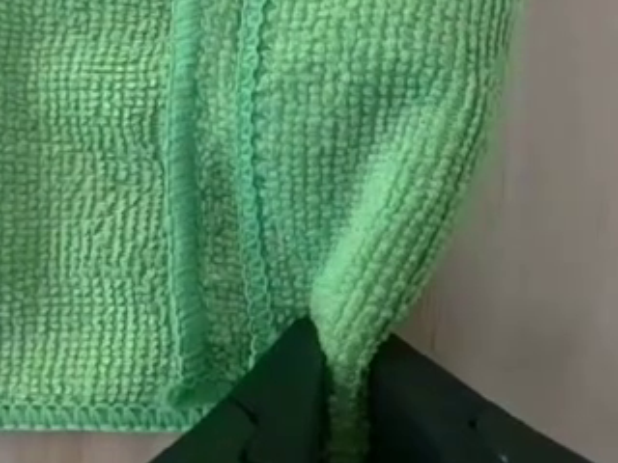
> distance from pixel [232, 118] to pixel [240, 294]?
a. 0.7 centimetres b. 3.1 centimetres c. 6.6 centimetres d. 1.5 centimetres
b
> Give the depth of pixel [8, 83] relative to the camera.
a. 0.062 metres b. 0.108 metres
b
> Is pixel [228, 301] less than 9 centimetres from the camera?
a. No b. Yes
a
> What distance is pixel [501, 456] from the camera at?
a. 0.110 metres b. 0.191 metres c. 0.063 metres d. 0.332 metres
c
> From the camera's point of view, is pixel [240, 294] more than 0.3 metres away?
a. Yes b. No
b
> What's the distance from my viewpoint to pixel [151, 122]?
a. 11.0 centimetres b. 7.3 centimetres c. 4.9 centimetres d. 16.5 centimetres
a
